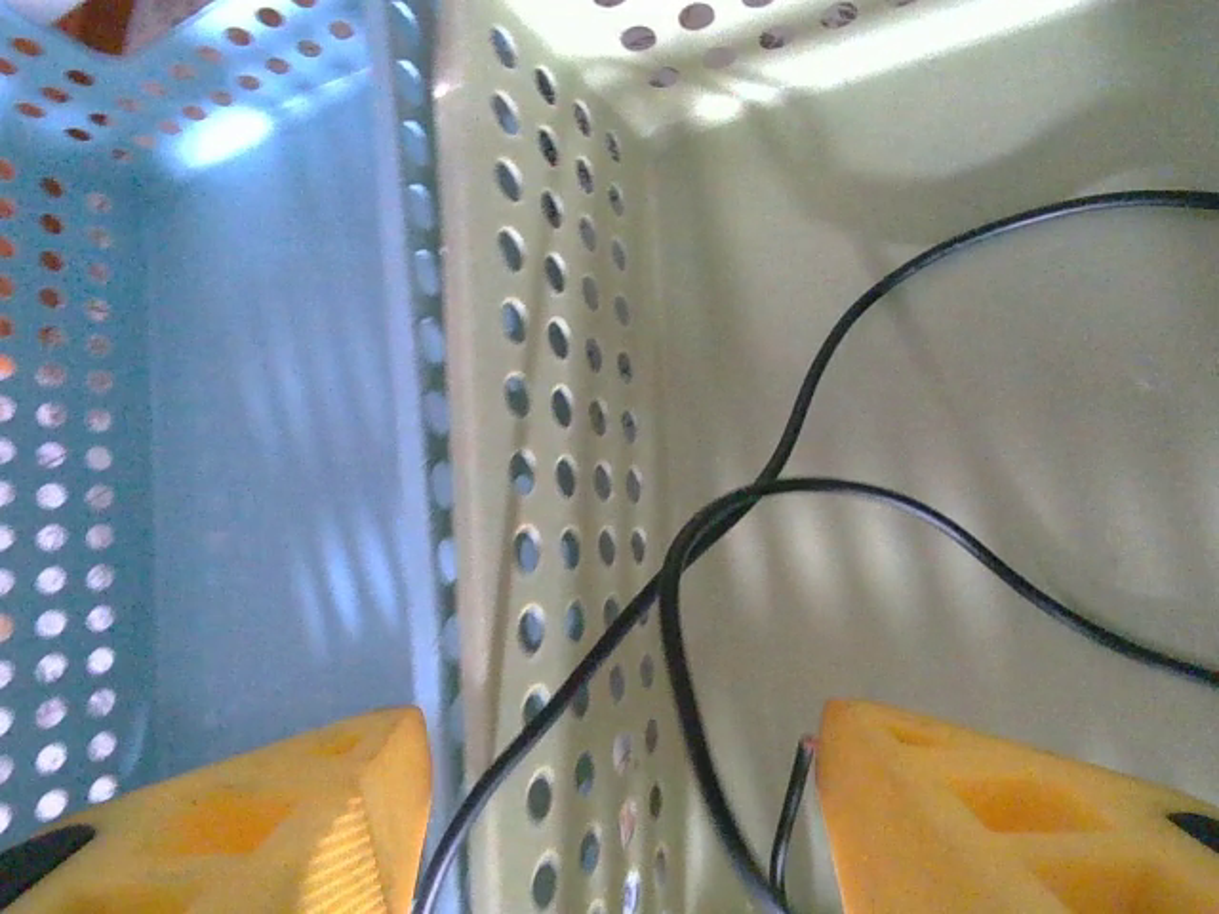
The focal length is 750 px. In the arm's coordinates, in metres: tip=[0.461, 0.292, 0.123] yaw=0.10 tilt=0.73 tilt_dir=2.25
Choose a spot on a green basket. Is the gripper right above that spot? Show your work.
Green basket: pixel (915, 286)
Spot straight below the gripper: (796, 656)
Offset right in the image ≈ 0.033 m
Offset up in the image ≈ 0.086 m
Image right, in the arm's axes = (cos(yaw), sin(yaw)) = (cos(0.10), sin(0.10)) = (0.995, 0.100)
Image up, in the arm's axes = (-sin(yaw), cos(yaw)) = (-0.100, 0.995)
Move = offset right * image right + offset up * image up = 0.033 * (0.995, 0.100) + 0.086 * (-0.100, 0.995) = (0.024, 0.089) m
Target = tip + move = (0.461, 0.292) + (0.024, 0.089) = (0.485, 0.381) m
Length of the move = sqrt(0.024^2 + 0.089^2) = 0.092 m
Lined up (within 0.02 m)? 0.092 >= 0.02, so no
